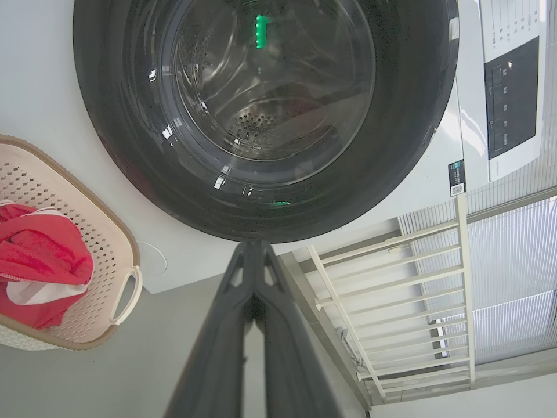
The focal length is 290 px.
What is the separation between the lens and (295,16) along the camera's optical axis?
35.8cm

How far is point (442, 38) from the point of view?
1.060 feet

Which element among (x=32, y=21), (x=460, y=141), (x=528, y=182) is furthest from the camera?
(x=528, y=182)

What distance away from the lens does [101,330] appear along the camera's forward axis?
0.380m

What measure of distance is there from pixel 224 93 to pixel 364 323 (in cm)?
204.0

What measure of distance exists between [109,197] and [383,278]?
171.2 centimetres

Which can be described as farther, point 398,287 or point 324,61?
point 398,287

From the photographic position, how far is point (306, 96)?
1.356 ft

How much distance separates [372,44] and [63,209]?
0.512 metres

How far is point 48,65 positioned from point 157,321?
56.3cm

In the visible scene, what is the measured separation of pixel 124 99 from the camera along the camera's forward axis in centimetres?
35.3

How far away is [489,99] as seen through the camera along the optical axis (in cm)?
40.5

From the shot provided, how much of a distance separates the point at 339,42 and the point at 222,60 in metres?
0.163

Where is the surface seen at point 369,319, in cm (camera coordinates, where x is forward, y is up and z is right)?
(204.9, -76.9, 63.4)

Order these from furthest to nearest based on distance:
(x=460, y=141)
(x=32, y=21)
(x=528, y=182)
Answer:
(x=528, y=182)
(x=460, y=141)
(x=32, y=21)

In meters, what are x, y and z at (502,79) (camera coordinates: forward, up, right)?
(0.392, 0.174, 0.301)

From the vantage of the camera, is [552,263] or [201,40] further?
[552,263]

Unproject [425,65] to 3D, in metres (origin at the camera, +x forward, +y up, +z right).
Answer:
(0.343, 0.170, 0.174)

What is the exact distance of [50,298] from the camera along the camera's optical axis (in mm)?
336

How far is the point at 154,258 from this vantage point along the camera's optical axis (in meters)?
0.560

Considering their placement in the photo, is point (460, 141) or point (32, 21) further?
point (460, 141)

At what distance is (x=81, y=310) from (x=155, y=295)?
273mm

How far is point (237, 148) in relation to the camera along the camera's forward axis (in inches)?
18.19
